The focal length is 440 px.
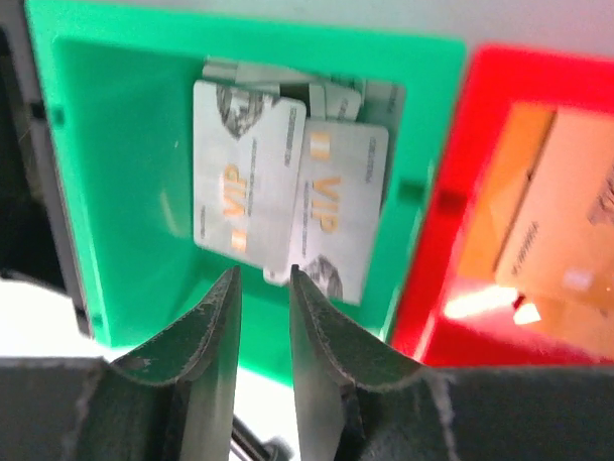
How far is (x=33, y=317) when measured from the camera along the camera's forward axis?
352mm

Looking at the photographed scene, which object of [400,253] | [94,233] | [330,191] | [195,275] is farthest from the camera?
[195,275]

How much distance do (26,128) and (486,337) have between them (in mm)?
269

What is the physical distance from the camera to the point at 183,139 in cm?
19.5

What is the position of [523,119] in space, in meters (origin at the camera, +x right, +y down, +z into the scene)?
(0.075, -0.039, 0.159)

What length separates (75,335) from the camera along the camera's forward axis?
13.45 inches

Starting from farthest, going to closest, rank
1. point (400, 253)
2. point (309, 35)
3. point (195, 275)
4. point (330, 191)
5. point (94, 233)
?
point (195, 275) → point (330, 191) → point (94, 233) → point (400, 253) → point (309, 35)

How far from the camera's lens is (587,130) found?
0.154 metres

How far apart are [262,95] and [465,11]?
8.0 centimetres

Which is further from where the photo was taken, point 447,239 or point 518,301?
point 518,301

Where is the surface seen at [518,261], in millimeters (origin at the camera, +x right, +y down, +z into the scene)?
(85, 13, 184)

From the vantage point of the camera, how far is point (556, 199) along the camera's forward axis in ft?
0.550

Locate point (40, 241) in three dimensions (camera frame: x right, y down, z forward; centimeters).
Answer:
(-17.4, 0.7, 26.8)

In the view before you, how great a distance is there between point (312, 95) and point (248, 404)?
222 millimetres

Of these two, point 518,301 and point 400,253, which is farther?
point 518,301

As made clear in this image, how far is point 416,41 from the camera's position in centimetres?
9.3

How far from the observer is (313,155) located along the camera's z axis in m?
0.186

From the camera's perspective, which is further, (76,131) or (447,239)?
(76,131)

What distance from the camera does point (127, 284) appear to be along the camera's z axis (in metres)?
0.183

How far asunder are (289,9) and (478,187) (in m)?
0.110

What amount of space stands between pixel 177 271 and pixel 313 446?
0.158 metres

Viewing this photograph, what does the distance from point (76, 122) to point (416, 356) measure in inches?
5.12

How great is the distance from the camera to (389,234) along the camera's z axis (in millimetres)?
118
